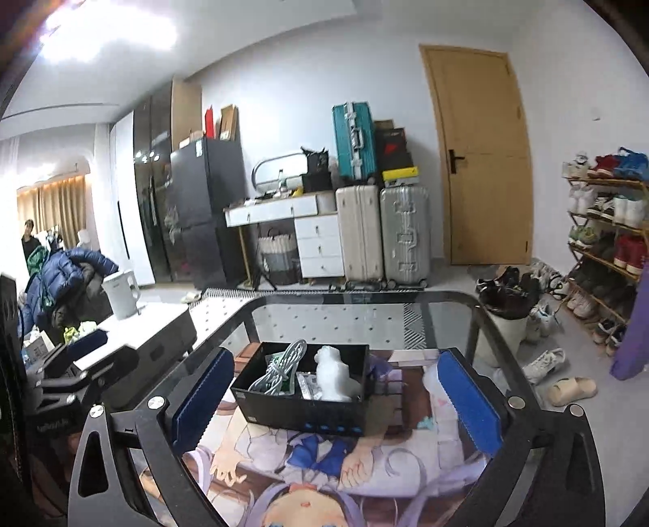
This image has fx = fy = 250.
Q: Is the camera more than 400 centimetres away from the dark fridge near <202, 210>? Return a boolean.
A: False
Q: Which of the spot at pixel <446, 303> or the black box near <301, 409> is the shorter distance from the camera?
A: The black box near <301, 409>
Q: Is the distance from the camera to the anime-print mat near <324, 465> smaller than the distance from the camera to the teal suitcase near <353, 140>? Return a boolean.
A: True
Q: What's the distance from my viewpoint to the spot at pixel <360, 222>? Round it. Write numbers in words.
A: One hundred sixty-nine centimetres
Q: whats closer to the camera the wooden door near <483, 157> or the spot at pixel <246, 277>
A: The wooden door near <483, 157>
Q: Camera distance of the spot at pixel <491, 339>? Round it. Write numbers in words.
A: Forty-three centimetres
